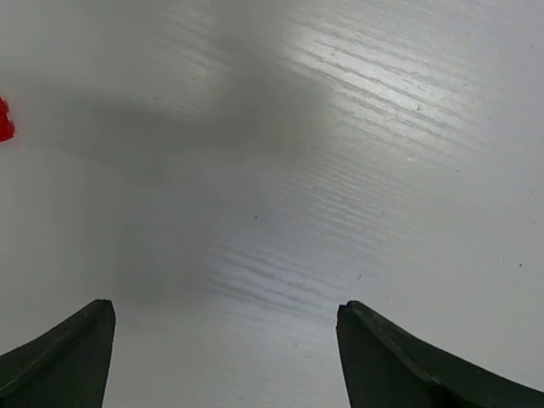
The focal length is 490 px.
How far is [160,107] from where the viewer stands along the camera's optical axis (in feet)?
0.603

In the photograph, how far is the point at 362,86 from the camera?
18.5 cm

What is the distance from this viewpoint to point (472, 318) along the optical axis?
218 millimetres

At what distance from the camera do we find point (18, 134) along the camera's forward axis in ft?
0.604

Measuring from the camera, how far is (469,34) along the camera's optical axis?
0.181 meters

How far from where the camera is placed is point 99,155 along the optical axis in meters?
0.188

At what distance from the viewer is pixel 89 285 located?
0.675 ft

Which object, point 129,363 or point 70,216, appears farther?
point 129,363

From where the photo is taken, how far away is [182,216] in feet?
0.649

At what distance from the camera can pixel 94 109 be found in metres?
0.183

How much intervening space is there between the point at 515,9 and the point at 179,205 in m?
0.139

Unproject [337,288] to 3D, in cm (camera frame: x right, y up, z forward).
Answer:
(2.8, -3.7, 21.1)

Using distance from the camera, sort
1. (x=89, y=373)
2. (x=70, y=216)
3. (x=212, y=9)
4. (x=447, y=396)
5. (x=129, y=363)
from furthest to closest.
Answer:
1. (x=129, y=363)
2. (x=70, y=216)
3. (x=212, y=9)
4. (x=89, y=373)
5. (x=447, y=396)

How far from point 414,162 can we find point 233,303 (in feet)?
0.309

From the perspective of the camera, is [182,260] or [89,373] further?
[182,260]

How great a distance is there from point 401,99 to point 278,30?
0.168 feet

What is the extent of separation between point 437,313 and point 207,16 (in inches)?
6.04

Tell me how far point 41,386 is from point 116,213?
116 mm

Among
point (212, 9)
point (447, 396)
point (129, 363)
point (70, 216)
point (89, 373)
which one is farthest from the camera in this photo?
point (129, 363)

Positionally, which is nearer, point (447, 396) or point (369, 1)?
point (447, 396)

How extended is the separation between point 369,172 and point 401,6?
0.194 ft

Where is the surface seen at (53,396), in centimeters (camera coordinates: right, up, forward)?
(-4.4, -3.8, 9.2)

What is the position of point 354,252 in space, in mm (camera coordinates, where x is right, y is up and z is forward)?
(34, -20, 206)
